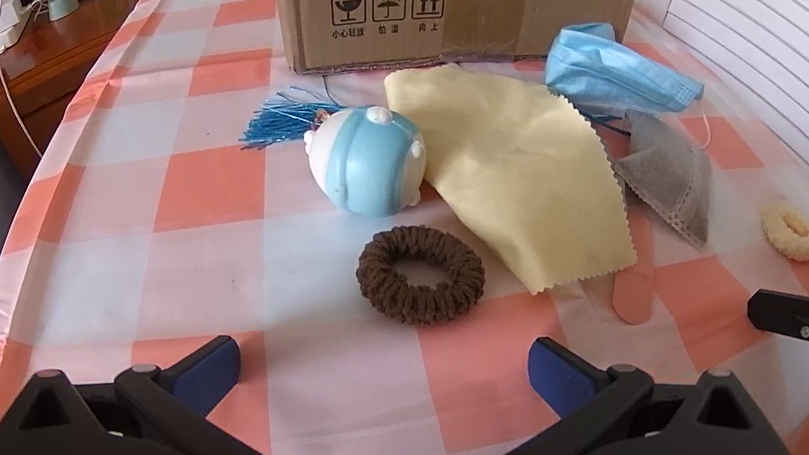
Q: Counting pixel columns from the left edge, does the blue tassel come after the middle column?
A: no
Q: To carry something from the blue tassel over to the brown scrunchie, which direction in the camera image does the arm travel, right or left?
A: right
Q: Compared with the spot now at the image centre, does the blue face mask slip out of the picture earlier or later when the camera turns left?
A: earlier
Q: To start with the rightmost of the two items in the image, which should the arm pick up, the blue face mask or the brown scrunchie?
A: the blue face mask
